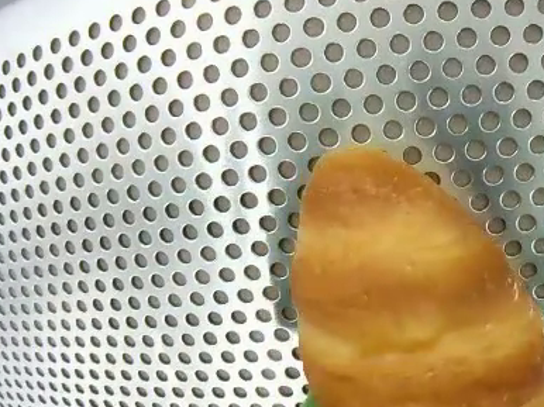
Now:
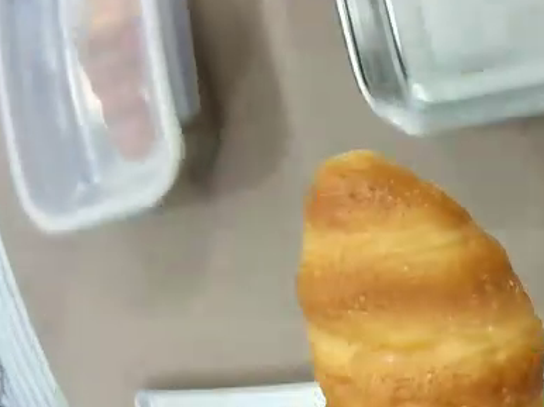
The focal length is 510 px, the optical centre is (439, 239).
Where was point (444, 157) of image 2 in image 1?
out of view
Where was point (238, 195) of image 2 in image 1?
out of view
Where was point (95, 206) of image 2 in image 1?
out of view
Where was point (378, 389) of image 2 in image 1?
moved
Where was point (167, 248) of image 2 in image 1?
out of view
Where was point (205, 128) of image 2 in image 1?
out of view
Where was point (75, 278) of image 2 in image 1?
out of view
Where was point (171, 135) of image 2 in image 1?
out of view
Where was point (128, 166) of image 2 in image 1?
out of view
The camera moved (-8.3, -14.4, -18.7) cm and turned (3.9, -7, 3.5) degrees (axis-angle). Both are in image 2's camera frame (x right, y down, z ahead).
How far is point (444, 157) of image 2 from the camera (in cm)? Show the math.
Match in image 1: out of view, so can't triangulate
Depth ≈ 26.7 cm
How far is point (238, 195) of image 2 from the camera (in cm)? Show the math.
Match in image 1: out of view, so can't triangulate
Depth ≈ 28.3 cm
